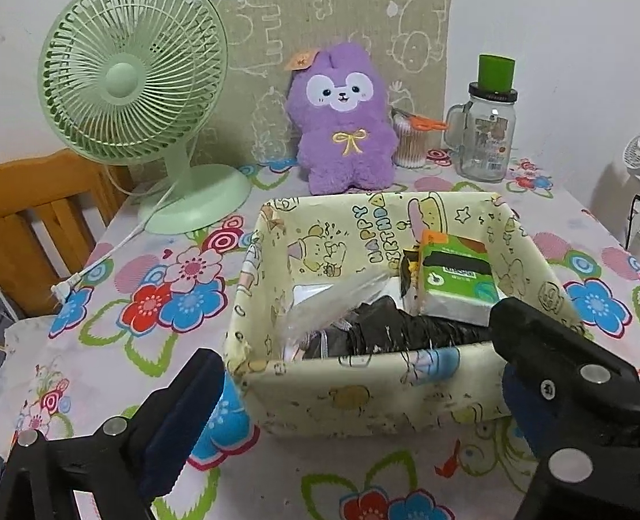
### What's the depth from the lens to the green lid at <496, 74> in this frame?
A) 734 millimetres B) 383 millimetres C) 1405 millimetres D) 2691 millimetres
B)

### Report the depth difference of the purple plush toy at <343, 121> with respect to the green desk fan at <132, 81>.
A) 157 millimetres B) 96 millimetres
A)

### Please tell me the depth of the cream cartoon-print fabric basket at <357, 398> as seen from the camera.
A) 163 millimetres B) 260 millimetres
A)

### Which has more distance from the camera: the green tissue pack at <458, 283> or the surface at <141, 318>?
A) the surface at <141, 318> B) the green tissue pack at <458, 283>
A)

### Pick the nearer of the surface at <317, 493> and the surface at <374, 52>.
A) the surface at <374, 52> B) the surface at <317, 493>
B)

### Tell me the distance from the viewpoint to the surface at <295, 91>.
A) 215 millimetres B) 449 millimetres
B)

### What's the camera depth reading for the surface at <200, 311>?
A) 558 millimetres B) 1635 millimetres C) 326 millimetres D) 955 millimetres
C)

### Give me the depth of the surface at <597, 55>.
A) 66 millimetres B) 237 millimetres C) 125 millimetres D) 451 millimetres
D)

